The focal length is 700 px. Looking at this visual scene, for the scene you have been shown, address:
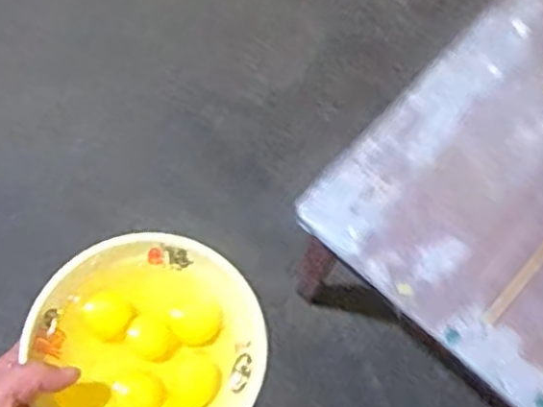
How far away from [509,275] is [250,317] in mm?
641

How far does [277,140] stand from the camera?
1.601 m

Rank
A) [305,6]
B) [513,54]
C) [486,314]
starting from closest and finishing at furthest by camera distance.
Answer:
1. [486,314]
2. [513,54]
3. [305,6]

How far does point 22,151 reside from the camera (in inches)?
64.56

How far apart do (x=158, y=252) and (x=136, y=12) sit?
141.6 cm

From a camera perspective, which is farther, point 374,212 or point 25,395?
point 374,212

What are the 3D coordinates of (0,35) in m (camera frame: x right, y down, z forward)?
(-0.687, -0.425, 1.767)

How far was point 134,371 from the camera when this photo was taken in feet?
1.630

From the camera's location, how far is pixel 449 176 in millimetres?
1092

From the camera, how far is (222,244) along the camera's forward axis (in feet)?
4.908

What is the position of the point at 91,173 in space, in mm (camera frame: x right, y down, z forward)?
(-417, -70, 1617)

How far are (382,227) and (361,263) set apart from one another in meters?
0.066

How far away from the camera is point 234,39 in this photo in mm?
1741

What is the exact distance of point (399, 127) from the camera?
1.116 meters

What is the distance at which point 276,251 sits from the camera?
146.6cm

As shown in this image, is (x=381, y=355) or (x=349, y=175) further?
(x=381, y=355)

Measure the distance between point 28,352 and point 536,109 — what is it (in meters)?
0.904

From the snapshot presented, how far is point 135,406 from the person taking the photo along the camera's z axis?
48.8 centimetres

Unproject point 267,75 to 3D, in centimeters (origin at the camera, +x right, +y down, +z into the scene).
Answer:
(-0.9, -30.7, 168.2)

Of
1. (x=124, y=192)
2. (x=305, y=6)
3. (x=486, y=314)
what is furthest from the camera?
(x=305, y=6)

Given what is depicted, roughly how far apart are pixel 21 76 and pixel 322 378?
40.26 inches

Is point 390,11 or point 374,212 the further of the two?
point 390,11

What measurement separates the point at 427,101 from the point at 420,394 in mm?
652
